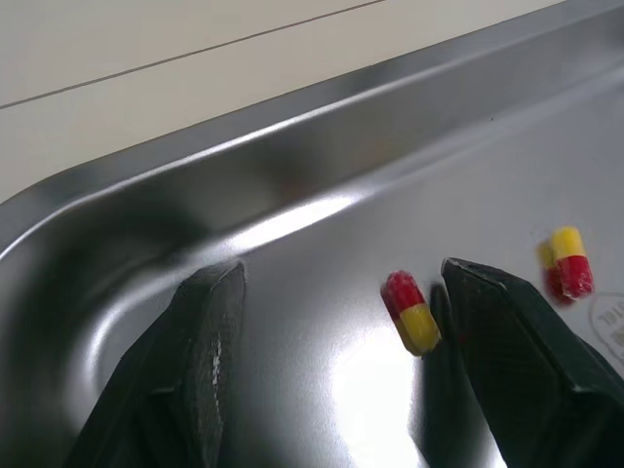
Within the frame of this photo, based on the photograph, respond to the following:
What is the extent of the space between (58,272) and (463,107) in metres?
0.13

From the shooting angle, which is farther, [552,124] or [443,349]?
[552,124]

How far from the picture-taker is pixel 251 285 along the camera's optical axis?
4.12 inches

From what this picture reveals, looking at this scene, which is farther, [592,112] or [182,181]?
[592,112]

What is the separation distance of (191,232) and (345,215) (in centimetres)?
4.5

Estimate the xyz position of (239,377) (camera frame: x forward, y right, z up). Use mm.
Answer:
(92, -18, -35)

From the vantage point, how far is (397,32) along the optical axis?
0.17 m

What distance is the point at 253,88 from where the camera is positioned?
0.492 ft

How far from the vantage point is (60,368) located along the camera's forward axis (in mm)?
86

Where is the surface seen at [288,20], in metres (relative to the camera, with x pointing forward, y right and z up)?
(0.176, -0.013, 0.097)

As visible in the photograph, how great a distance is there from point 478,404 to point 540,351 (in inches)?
1.47

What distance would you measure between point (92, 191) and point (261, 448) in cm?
7.1

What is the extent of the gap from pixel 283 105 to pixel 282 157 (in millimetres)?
15

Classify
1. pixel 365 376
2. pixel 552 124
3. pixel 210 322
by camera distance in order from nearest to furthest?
1. pixel 210 322
2. pixel 365 376
3. pixel 552 124

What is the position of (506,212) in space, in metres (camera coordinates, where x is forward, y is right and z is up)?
(0.124, 0.061, 0.007)

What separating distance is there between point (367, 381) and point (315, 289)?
0.03m

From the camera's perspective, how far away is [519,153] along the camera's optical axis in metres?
0.14

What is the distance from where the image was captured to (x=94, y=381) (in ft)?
0.28

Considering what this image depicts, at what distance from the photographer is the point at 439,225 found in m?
0.12

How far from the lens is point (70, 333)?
0.09 metres

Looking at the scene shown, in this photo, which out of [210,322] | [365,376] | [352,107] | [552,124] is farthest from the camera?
[552,124]

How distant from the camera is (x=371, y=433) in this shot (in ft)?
0.29

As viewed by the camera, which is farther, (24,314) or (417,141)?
(417,141)
